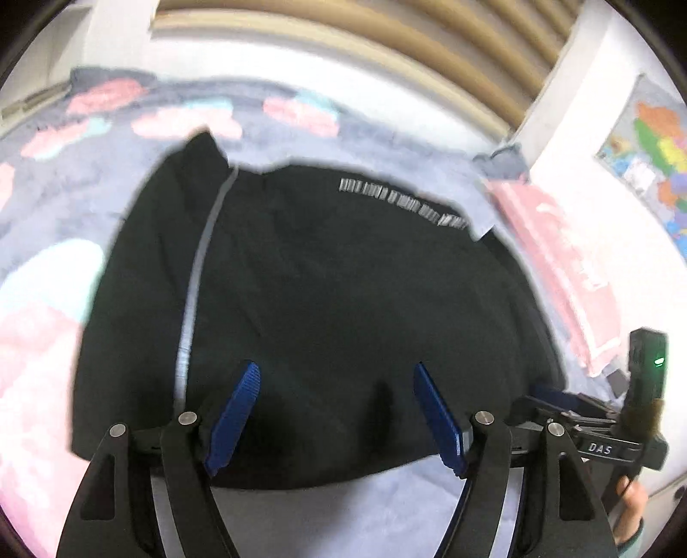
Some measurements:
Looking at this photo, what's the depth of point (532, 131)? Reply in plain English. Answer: Looking through the camera, point (532, 131) is about 719 mm away.
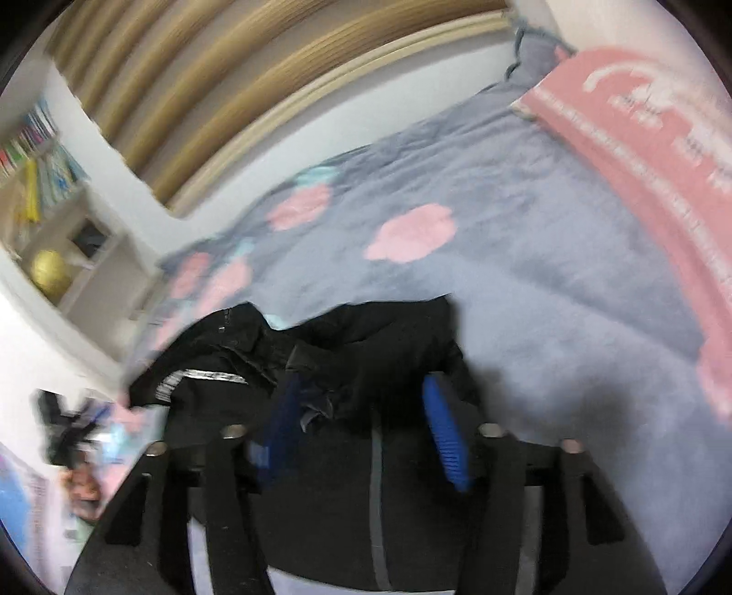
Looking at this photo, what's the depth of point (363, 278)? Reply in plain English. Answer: Looking through the camera, point (363, 278) is about 417 mm away.
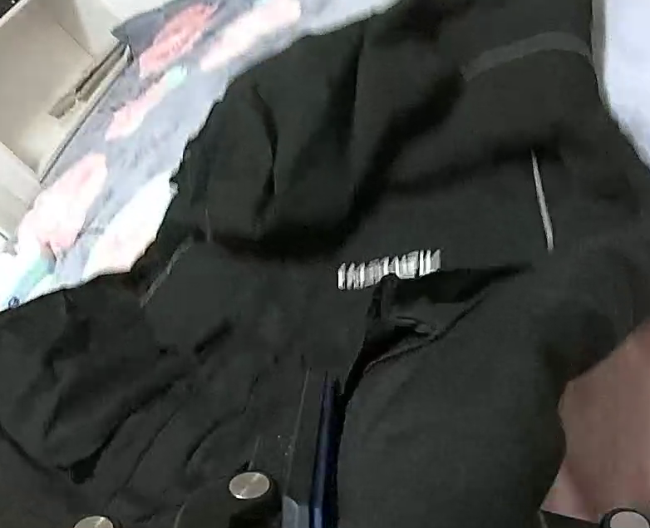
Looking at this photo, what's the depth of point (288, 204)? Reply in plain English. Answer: Looking through the camera, point (288, 204) is about 348 mm away.
